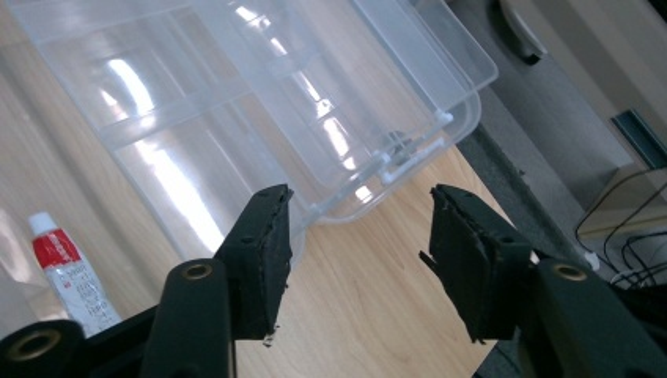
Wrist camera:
When point x=85, y=159 and point x=449, y=211 are compared by distance to the camera, the closer is point x=449, y=211.
Comparing point x=584, y=254 and point x=178, y=216, the smaller distance from the camera belongs to point x=178, y=216.
Measured from the camera, point x=329, y=285 is 34.6 cm away.
Between point x=110, y=251 and point x=340, y=233, the one closer to the camera is point x=110, y=251.
